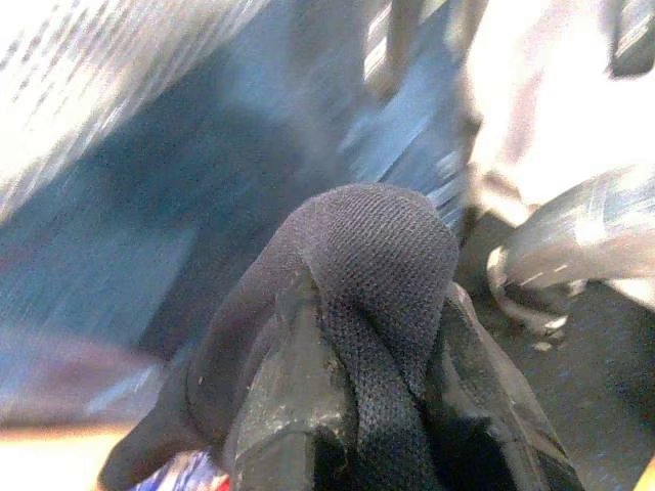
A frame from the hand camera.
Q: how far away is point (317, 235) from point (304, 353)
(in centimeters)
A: 2.3
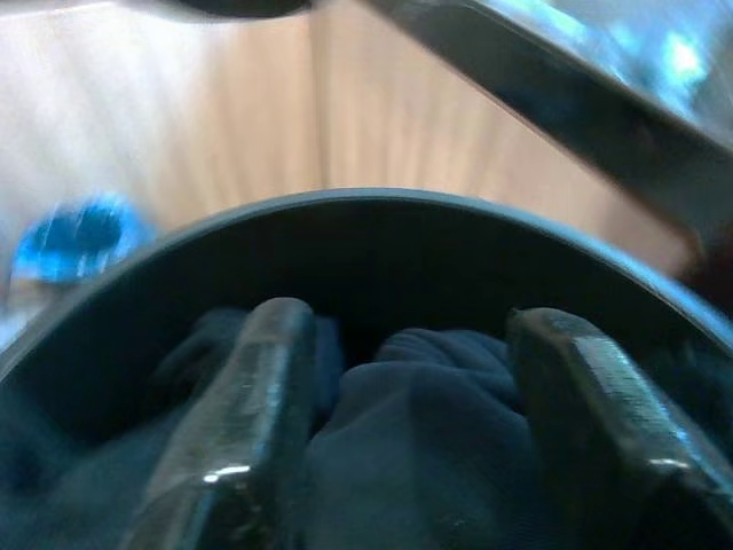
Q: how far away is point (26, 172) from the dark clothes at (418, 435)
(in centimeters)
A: 105.5
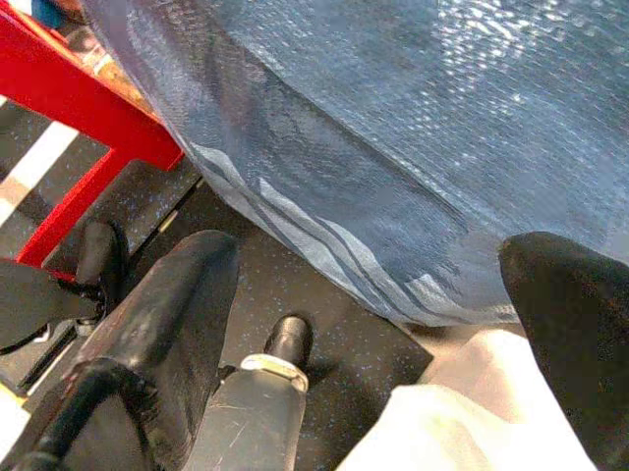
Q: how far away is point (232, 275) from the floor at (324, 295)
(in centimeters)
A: 57.1
